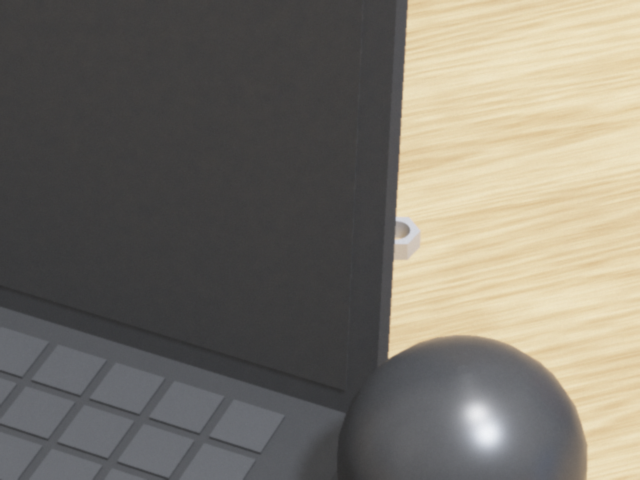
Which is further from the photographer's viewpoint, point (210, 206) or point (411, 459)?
point (210, 206)

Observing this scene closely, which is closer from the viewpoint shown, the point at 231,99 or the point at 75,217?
the point at 231,99

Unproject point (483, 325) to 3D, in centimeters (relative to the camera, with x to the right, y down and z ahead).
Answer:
(4.9, 2.6, 80.1)

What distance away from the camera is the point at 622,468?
75.5 cm

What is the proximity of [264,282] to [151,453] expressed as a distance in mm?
57

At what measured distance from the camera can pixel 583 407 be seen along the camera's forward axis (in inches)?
30.45

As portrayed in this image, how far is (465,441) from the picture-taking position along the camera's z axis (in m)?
0.68

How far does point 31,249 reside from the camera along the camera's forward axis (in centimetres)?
77.5

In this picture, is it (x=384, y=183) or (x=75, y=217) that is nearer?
(x=384, y=183)

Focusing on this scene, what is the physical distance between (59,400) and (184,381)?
36 millimetres

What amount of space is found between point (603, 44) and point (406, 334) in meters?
0.16

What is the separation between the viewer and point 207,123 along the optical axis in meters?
0.72

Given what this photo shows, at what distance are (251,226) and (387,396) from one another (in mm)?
71

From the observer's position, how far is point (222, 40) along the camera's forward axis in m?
0.70

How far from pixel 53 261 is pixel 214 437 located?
0.238 ft

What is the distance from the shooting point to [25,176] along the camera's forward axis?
0.76m

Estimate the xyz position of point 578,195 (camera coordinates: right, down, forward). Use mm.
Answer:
(82, -14, 845)

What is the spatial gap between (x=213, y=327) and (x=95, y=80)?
0.08 meters

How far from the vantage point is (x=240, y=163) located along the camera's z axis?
0.72 m

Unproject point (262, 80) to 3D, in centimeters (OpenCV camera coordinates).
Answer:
(-1.5, -4.2, 70.7)

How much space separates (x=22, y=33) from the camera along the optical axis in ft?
2.41
